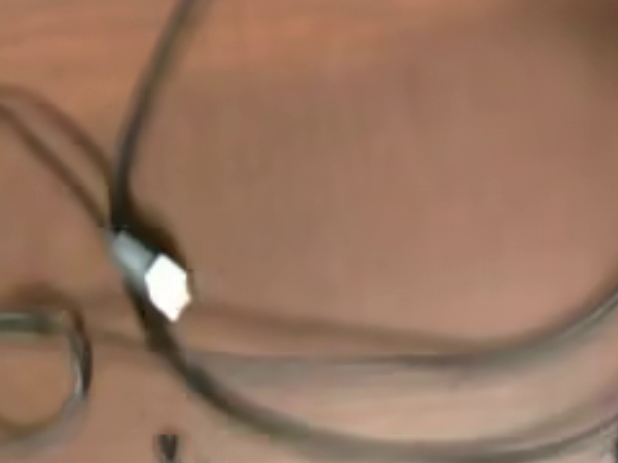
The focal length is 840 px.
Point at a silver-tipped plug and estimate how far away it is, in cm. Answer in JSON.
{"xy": [153, 272], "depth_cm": 31.8}
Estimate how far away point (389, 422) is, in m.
0.297
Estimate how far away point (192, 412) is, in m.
0.319
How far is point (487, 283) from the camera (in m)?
0.291
